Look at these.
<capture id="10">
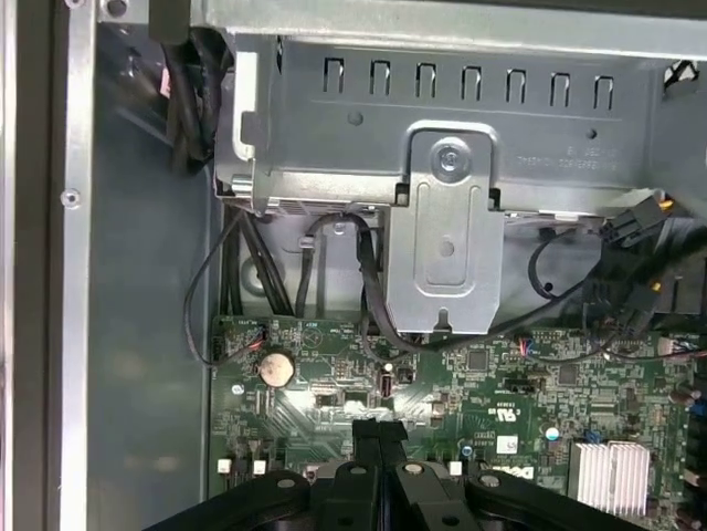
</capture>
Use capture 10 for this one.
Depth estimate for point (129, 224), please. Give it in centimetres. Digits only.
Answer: 15.6
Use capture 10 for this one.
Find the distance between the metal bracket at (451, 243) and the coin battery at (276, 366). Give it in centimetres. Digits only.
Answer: 13.5
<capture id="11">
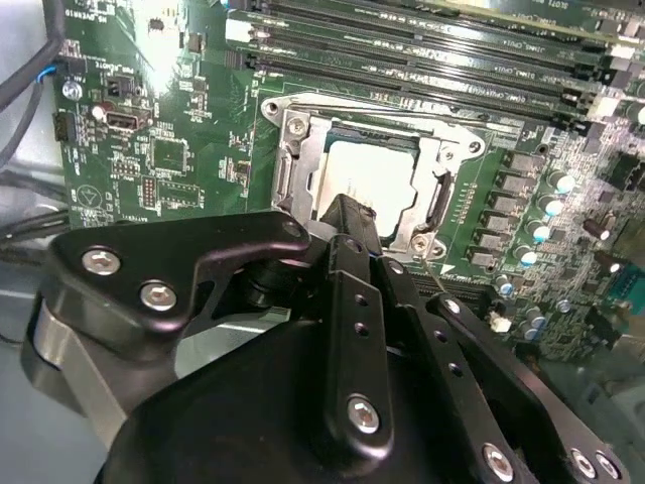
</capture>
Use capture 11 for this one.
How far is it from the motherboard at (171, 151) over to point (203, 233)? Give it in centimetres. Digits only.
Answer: 11.4
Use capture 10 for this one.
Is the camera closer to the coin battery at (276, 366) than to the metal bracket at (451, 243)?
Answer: nope
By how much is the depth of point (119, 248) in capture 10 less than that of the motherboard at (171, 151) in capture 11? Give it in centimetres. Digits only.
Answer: 4.0
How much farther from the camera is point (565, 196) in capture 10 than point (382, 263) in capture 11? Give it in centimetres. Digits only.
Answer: 6.0
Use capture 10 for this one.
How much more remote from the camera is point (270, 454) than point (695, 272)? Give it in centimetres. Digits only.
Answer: 7.3
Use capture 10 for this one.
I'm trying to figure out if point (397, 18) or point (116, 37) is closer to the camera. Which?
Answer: point (397, 18)
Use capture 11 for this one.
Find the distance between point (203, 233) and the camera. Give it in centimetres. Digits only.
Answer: 9.2
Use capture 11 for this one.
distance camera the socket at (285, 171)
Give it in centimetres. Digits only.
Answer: 18.6
